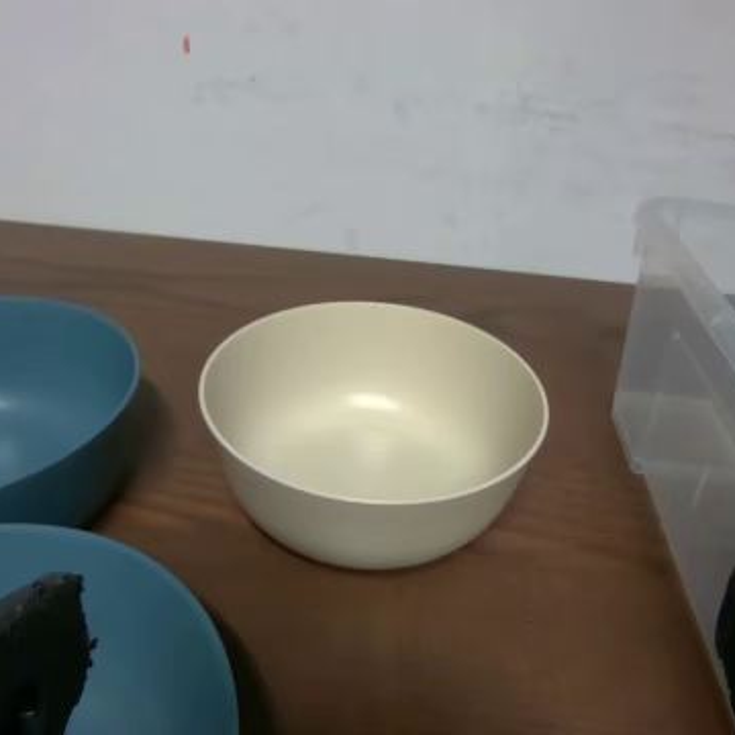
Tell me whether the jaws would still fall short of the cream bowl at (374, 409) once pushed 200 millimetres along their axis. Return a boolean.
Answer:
true
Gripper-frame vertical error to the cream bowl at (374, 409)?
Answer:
120 millimetres down
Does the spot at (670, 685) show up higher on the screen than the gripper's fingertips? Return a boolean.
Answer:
false
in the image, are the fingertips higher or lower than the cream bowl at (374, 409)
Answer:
lower
